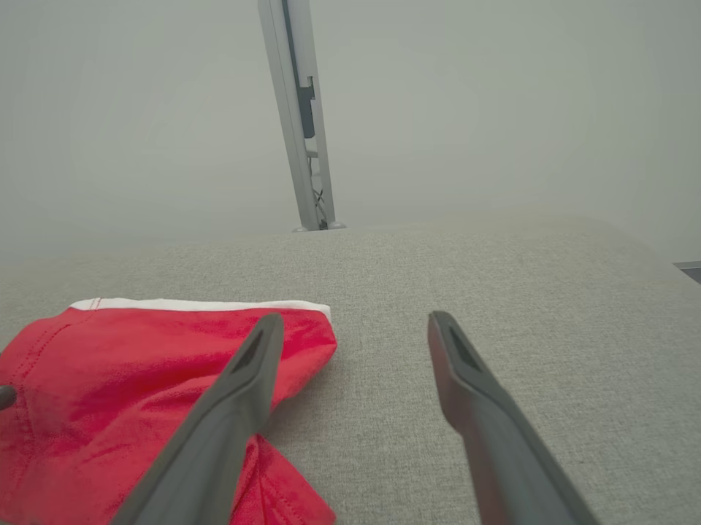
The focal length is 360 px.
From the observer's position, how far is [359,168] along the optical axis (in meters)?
0.697

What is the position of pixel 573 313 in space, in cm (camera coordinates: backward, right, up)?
(-27.0, 17.0, -3.9)

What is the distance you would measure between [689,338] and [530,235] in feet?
0.572

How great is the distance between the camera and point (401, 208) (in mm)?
737

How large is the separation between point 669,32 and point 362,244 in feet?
2.106

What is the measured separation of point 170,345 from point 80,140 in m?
0.639

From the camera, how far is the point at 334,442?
18.9 cm

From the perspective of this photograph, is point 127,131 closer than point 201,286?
No

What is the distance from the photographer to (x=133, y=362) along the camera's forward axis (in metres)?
0.182

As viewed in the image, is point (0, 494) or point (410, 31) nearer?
point (0, 494)

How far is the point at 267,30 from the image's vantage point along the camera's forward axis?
0.579m

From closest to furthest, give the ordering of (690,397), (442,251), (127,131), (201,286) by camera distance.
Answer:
1. (690,397)
2. (201,286)
3. (442,251)
4. (127,131)

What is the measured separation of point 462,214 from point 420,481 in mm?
636

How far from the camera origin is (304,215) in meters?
0.742

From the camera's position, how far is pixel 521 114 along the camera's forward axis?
644mm

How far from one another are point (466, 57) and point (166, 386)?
0.639 m

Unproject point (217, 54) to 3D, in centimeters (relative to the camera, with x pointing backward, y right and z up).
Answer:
(-59.0, -21.1, 32.9)

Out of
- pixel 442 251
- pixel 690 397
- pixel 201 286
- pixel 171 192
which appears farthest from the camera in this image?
pixel 171 192

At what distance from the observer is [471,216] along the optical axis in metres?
0.450

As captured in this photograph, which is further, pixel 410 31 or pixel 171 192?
pixel 171 192

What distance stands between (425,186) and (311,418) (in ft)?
1.928

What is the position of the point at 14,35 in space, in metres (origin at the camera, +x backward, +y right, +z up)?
(-0.558, -0.521, 0.355)

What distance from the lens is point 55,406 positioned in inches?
6.68
